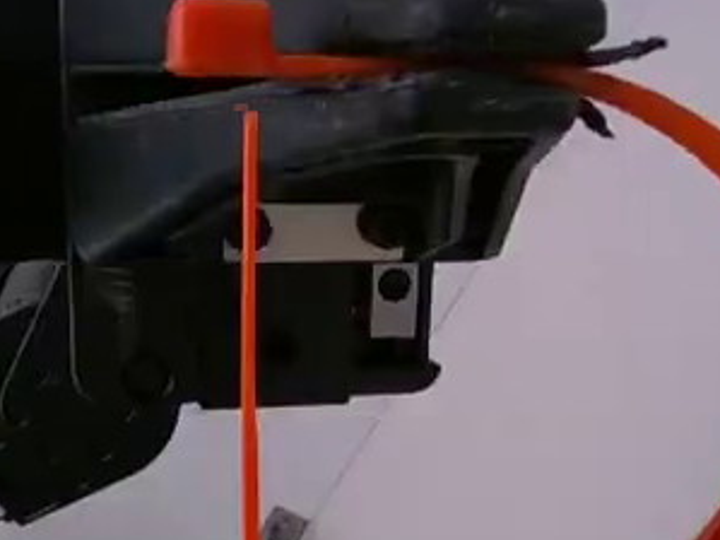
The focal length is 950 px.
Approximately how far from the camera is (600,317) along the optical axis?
0.651 m

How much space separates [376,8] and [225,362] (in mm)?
84

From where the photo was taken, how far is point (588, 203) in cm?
73.6

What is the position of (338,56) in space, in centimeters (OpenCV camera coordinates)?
(-0.2, -1.8, 8.2)

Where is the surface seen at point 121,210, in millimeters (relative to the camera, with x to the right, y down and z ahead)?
(-31, -8, 122)

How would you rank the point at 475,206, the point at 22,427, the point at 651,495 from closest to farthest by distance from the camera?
the point at 475,206
the point at 22,427
the point at 651,495

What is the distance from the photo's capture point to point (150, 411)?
14.7 centimetres

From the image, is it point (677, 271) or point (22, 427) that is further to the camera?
point (677, 271)

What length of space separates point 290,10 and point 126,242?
0.050 meters

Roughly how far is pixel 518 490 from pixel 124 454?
433 mm

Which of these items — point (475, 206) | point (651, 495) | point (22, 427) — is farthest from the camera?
point (651, 495)

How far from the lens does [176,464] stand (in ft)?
2.745

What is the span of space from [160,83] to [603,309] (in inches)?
21.92

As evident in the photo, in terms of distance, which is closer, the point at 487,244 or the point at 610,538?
the point at 487,244

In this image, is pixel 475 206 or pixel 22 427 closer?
pixel 475 206

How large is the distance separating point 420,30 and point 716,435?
48.0cm

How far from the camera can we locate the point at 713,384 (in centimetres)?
52.9

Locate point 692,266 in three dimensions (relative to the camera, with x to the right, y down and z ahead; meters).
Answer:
(0.199, -0.001, 0.598)

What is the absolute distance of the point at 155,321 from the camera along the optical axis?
14.4cm

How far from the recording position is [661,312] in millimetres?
599

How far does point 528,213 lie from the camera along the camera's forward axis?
2.660 ft

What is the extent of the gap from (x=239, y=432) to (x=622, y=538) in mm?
401

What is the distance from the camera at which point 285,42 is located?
85mm
